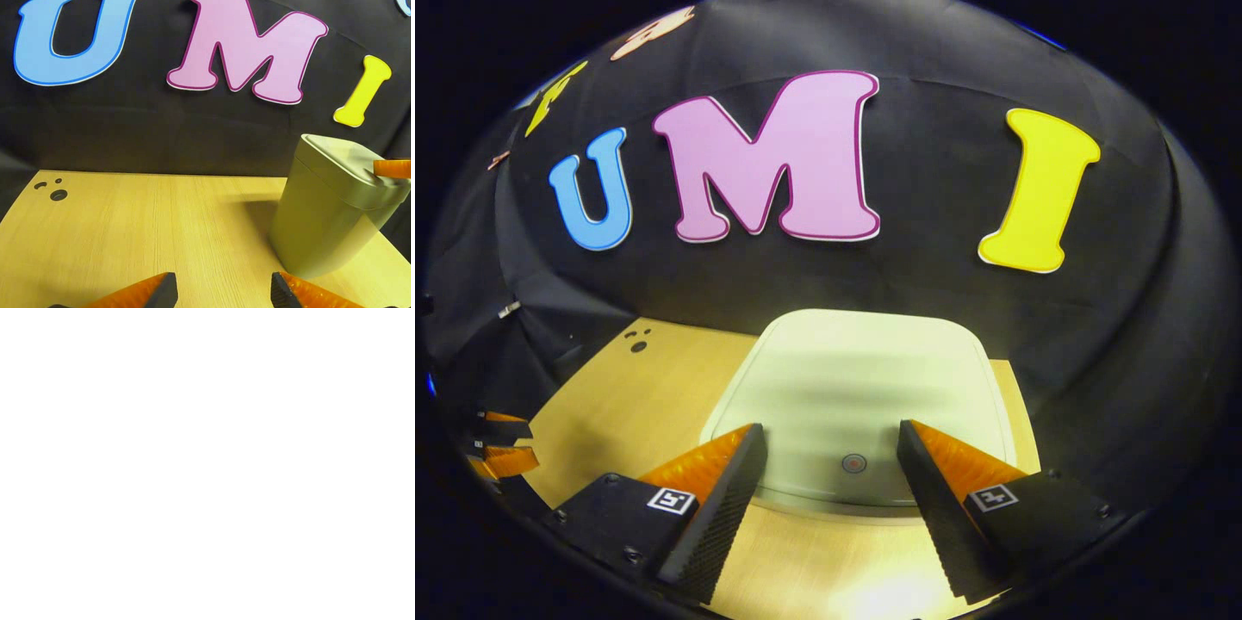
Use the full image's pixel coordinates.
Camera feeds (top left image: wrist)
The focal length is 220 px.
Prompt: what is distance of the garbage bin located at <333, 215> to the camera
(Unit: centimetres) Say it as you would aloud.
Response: Twenty-eight centimetres.

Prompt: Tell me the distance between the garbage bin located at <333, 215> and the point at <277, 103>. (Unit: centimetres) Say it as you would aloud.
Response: Thirty-four centimetres.

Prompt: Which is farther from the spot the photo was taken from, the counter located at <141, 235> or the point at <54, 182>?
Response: The point at <54, 182>.

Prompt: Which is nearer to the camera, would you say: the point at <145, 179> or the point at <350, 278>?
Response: The point at <350, 278>.

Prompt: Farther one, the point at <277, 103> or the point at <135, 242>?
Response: The point at <277, 103>.

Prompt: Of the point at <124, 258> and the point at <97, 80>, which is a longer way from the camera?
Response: The point at <97, 80>.

